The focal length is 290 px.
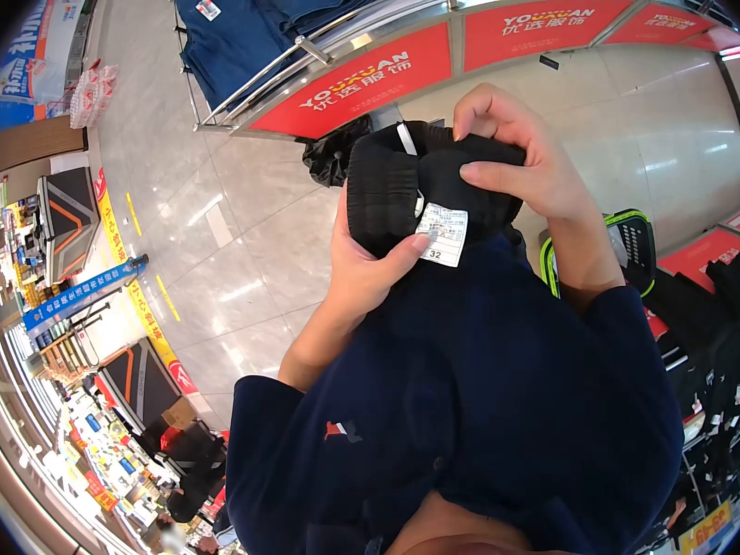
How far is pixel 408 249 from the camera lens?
20.1 centimetres

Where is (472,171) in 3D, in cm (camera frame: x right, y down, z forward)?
(6.9, -7.2, 17.5)

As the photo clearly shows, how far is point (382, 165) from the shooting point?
0.601 feet

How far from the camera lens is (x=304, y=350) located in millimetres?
333

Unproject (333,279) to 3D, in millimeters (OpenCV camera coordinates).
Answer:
(-32, 2, 252)

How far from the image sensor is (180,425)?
9.868 feet

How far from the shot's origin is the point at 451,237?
0.654 ft

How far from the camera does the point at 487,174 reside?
0.553ft

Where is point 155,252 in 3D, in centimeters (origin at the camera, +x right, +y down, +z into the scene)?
(-224.1, -26.8, 234.0)

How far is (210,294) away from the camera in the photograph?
7.134 feet

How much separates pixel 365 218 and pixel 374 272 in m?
0.042

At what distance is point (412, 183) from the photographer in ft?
0.590

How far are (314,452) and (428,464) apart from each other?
97 mm

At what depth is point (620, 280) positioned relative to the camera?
236 mm
